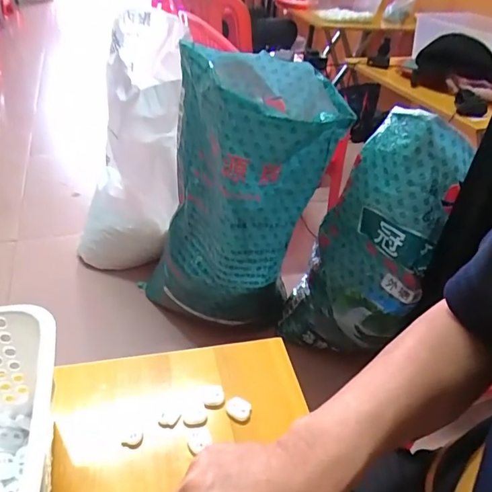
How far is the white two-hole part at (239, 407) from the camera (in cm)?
40.3
